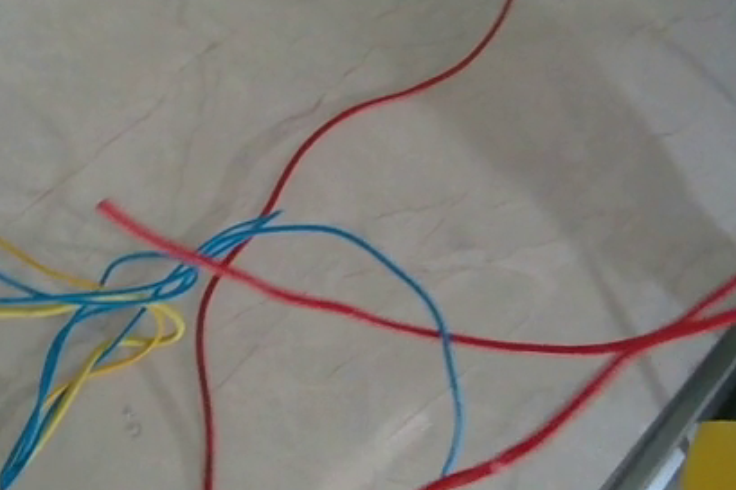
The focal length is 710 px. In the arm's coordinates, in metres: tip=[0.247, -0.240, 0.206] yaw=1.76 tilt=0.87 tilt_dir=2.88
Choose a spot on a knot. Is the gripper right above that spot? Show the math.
Knot: at (153, 283)
Spot straight below the gripper: (92, 435)
Error right in the image ≈ 0.018 m
Error up in the image ≈ 0.056 m
Image right, in the arm's axes = (cos(yaw), sin(yaw)) = (cos(1.76), sin(1.76)) = (-0.188, 0.982)
Image up, in the arm's axes = (-sin(yaw), cos(yaw)) = (-0.982, -0.188)
Move = error right × image right + error up × image up = 0.018 × (-0.188, 0.982) + 0.056 × (-0.982, -0.188) = (-0.058, 0.007) m
Goal = tip + move = (0.247, -0.240) + (-0.058, 0.007) = (0.189, -0.233) m
Length of the move = √((-0.058)² + 0.007²) = 0.058 m
Lined up (within 0.02 m)? 0.058 ≥ 0.02, so no
